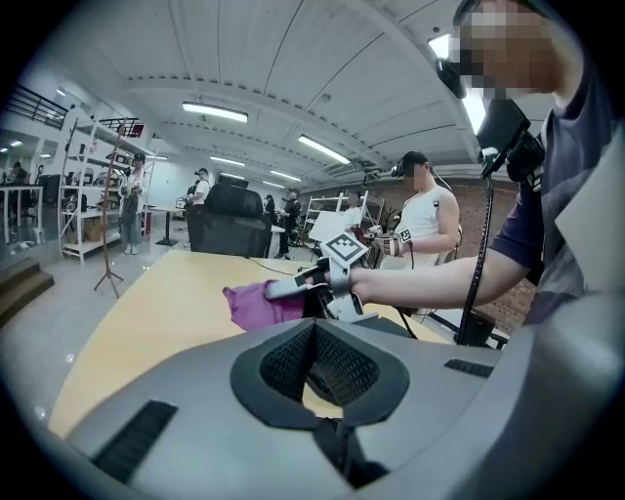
how far away is the cloth at (x=254, y=305) from the camera in this shot
227 mm.

At what distance from the camera does pixel (x=246, y=338) appear?
77 mm.

In this photo, does pixel (x=323, y=205) lie less than 1900 mm from the point the shot was taken from? Write 1 for yes and 0 for no.
0

What's the depth to pixel (x=438, y=330)?
1710 mm.

Please compute the straight-line distance between the cloth at (x=254, y=305) and pixel (x=308, y=292).
93 mm.

